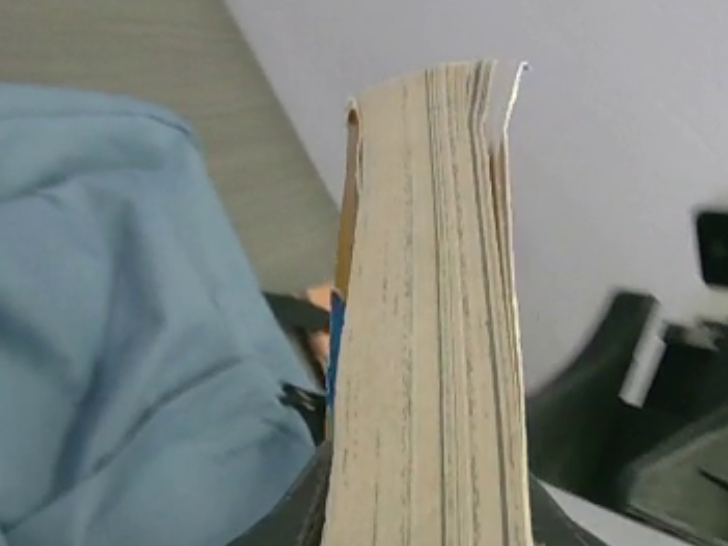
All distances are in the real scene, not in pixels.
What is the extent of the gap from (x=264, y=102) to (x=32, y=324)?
510 millimetres

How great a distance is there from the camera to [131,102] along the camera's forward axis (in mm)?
522

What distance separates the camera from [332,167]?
0.90m

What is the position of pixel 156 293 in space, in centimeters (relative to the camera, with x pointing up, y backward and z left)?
(-1.2, -44.7, 11.0)

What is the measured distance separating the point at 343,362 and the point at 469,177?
38 mm

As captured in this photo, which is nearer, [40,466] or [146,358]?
[40,466]

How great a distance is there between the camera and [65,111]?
1.533 ft

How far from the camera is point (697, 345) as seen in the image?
0.36 metres

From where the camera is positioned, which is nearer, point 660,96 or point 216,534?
point 216,534

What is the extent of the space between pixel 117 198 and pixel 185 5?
1.345 ft

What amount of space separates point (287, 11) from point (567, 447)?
687 mm

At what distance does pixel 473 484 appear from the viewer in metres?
0.09

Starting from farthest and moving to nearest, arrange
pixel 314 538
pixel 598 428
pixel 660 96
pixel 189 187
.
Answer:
pixel 660 96 → pixel 189 187 → pixel 598 428 → pixel 314 538

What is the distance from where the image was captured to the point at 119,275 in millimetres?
445

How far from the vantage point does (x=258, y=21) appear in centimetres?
90.9

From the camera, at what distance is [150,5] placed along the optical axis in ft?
2.50

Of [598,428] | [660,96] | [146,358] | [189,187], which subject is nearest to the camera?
[598,428]

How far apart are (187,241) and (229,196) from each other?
0.21 m

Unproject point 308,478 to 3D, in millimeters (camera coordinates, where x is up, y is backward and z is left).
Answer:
(-30, -118, 8)

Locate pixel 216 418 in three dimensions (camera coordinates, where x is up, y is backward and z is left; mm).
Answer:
(-88, -493, 88)

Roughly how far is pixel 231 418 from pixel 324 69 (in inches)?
19.59

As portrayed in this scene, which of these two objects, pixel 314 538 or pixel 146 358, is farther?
pixel 146 358

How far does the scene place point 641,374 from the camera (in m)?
0.38
